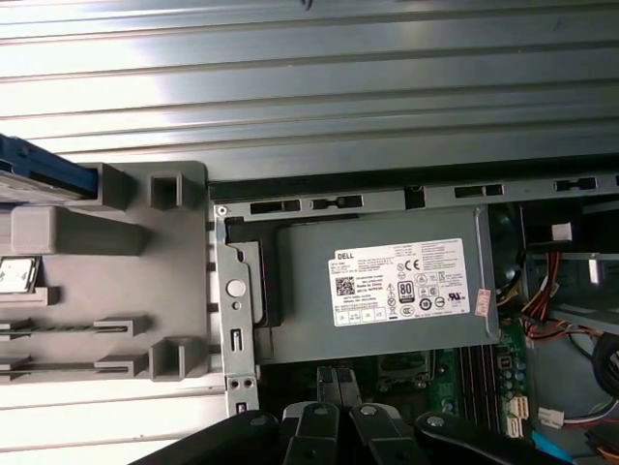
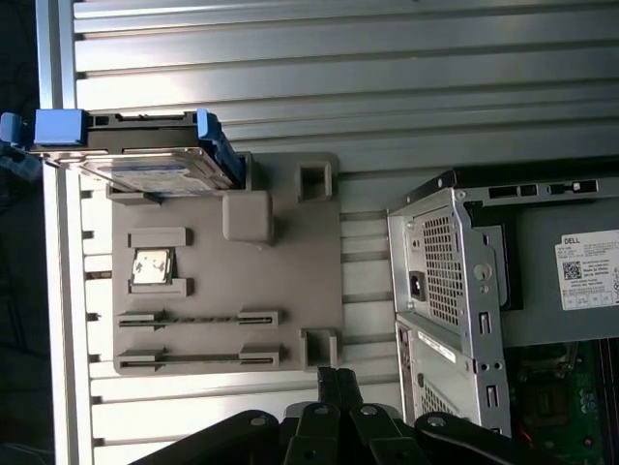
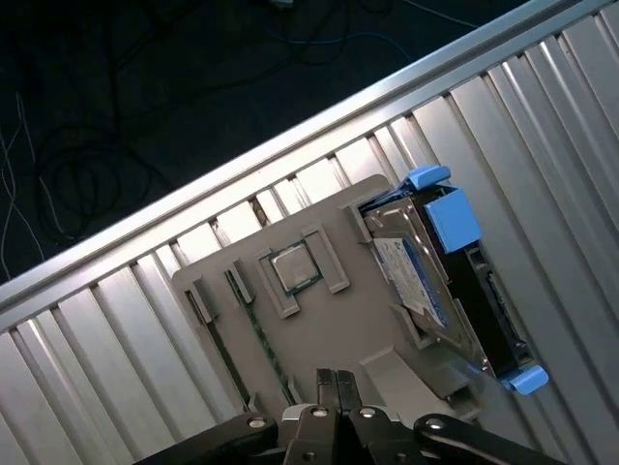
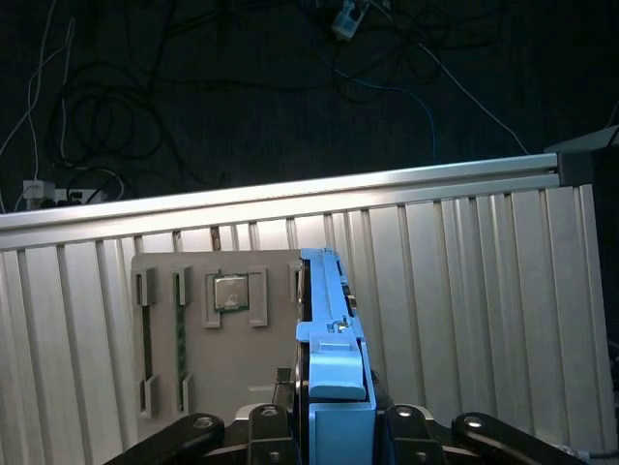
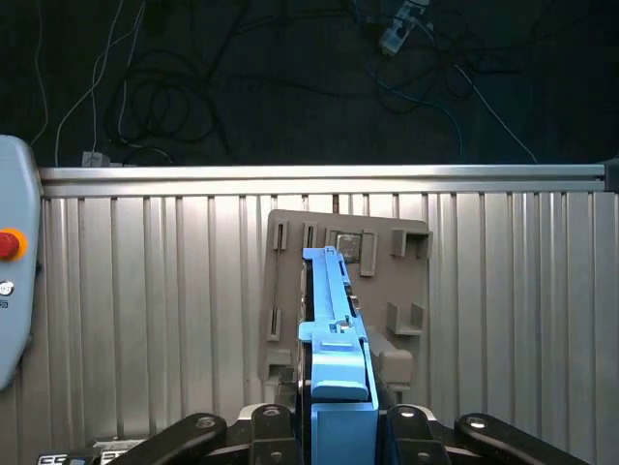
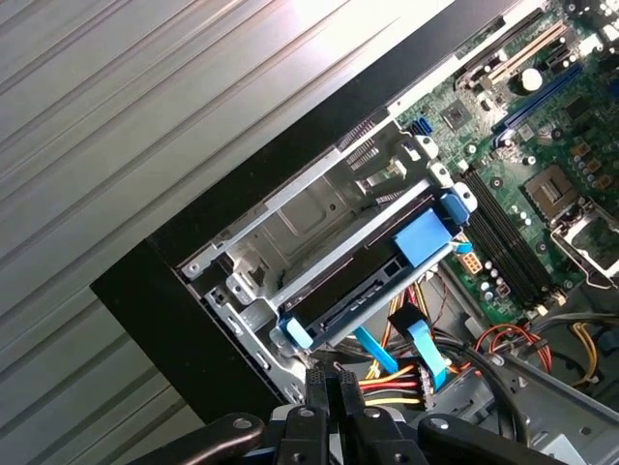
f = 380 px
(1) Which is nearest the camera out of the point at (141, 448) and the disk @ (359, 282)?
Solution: disk @ (359, 282)
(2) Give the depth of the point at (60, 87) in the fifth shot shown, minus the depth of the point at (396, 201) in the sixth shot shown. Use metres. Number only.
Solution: 1.091
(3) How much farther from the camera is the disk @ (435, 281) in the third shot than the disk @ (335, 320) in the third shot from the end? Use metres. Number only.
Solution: 0.056
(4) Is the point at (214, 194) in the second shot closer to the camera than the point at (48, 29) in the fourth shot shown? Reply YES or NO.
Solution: YES
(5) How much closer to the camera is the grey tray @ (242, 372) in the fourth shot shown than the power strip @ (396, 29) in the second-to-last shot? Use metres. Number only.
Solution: 0.973
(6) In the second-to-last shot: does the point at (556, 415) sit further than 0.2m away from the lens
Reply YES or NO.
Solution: YES
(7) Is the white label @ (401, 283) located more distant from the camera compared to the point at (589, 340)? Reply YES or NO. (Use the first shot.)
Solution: NO
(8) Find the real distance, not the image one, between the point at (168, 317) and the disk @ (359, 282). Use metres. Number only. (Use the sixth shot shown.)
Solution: 0.099
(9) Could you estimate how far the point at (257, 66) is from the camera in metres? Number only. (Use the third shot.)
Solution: 1.197
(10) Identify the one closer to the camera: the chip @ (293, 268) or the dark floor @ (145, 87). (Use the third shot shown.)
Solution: chip
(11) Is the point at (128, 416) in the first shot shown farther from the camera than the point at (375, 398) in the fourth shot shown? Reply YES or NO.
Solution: YES
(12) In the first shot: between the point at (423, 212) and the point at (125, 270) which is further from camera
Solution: point at (125, 270)
